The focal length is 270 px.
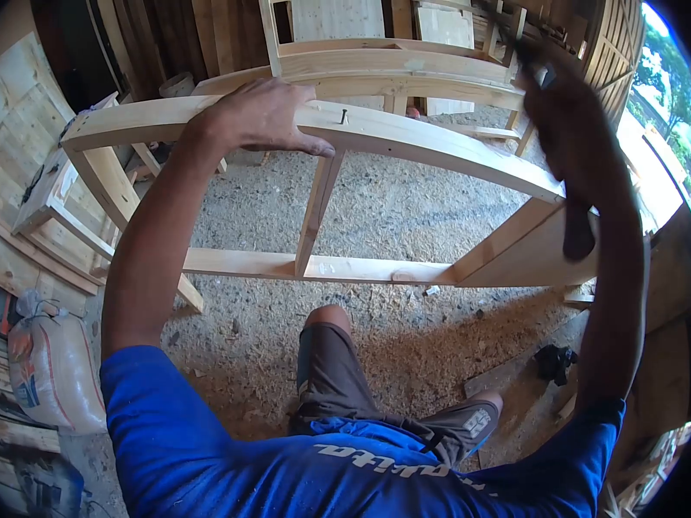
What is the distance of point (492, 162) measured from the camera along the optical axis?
34.6 centimetres

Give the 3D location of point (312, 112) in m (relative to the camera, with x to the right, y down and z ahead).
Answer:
(-0.037, -0.177, 0.283)

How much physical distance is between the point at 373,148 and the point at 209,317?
3.275 feet

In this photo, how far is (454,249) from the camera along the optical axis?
1.136m

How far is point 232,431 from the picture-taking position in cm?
79.8

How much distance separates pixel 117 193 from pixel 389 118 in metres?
0.468

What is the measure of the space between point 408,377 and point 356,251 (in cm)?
55.6

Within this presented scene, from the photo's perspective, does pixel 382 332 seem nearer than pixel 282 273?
No

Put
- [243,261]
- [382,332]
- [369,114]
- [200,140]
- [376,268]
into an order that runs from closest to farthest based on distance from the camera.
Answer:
[200,140], [369,114], [243,261], [376,268], [382,332]

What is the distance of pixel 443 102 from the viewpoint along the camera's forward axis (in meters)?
1.596

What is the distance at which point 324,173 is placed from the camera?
0.343 meters

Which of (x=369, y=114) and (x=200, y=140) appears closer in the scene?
(x=200, y=140)

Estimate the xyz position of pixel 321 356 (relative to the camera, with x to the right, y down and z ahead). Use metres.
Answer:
(-0.056, 0.238, 0.618)

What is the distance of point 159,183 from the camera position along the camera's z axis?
19.8cm

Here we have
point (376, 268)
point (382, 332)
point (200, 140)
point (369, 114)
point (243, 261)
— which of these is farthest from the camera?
point (382, 332)

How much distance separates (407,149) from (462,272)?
56.3 cm

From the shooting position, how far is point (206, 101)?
258mm

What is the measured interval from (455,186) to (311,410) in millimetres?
1256

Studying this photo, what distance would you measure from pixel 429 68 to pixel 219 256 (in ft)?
3.838

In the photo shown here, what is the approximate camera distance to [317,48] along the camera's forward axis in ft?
3.717

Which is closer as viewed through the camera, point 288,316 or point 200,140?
point 200,140

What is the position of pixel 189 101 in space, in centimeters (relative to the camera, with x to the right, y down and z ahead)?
(-19.0, -19.7, 24.3)

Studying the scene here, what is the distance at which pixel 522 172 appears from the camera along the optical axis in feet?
1.223
